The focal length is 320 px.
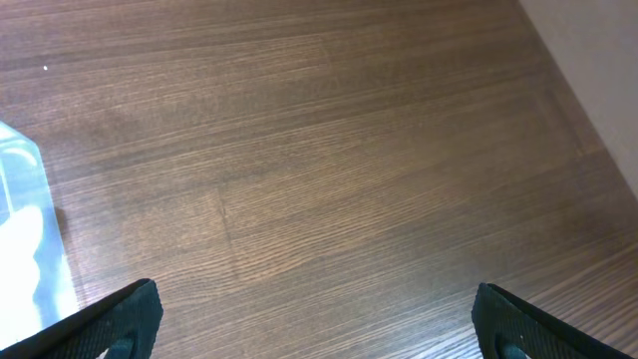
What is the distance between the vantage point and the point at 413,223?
1.159ft

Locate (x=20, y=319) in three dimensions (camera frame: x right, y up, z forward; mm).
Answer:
(-249, -119, 270)

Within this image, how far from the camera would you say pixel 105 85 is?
340 millimetres

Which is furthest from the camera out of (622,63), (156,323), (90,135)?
(622,63)

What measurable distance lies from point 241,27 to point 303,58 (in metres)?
0.083

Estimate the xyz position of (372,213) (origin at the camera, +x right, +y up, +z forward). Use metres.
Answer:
(0.061, -0.038, 0.349)

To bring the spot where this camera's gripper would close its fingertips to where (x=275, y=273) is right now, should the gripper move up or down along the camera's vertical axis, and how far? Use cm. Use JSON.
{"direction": "down", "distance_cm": 5.8}

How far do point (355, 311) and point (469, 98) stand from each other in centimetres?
29.8

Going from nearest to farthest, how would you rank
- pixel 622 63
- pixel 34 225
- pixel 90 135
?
pixel 34 225 < pixel 90 135 < pixel 622 63

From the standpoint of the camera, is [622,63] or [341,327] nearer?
[341,327]

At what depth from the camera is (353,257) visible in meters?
0.332

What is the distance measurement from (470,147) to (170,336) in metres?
0.380

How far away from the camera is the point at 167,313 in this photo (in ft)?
0.955

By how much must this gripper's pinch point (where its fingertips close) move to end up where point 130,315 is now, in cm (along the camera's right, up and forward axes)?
(-4.6, 0.1, -1.5)

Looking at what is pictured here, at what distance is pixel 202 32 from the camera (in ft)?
1.234

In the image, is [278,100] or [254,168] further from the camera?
[278,100]

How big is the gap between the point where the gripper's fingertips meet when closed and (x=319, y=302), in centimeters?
23.7

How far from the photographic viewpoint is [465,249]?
0.355 meters

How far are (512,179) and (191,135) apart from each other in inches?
14.81

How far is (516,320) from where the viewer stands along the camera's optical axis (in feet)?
0.245

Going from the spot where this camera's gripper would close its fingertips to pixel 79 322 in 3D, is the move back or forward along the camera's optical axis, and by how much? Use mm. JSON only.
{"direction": "back", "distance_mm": 29}

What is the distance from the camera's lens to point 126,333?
0.259 ft

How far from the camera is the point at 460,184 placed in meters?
0.376

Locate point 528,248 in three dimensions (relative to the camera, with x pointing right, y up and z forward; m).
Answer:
(0.244, -0.081, 0.368)

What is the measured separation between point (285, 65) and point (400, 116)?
149 mm

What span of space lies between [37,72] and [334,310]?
389 millimetres
